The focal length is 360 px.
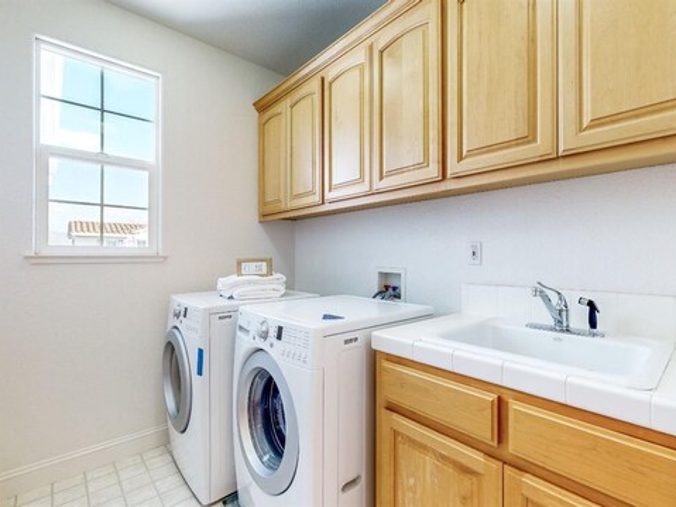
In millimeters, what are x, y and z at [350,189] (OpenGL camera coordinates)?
(76, 324, -1830)

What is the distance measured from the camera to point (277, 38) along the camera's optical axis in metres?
2.36

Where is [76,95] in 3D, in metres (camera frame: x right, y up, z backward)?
(-1.44, 0.89, -2.18)

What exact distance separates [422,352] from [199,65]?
2.38 m

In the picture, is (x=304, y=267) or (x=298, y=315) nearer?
(x=298, y=315)

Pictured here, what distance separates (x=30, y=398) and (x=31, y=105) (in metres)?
1.49

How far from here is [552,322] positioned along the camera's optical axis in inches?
52.6

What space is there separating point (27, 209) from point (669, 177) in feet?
9.16

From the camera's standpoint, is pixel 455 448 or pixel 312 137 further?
pixel 312 137

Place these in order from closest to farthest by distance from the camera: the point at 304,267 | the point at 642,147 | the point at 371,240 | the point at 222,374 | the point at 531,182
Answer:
the point at 642,147
the point at 531,182
the point at 222,374
the point at 371,240
the point at 304,267

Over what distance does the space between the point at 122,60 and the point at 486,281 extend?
2385 millimetres

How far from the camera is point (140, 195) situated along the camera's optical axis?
2353 millimetres

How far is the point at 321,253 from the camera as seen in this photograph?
2.64 meters

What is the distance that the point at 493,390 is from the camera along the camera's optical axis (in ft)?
3.04

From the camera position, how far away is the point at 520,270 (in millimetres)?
1466

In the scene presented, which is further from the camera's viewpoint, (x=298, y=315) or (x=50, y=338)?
(x=50, y=338)

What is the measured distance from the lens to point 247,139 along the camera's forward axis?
2.66 m

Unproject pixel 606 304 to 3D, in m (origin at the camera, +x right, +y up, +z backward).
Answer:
(0.97, -0.18, -1.19)

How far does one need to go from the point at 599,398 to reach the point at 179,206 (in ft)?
7.82

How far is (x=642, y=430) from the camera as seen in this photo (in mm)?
657

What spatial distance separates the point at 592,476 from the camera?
28.2 inches

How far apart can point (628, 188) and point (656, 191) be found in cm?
8

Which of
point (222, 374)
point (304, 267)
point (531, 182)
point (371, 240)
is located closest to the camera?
point (531, 182)
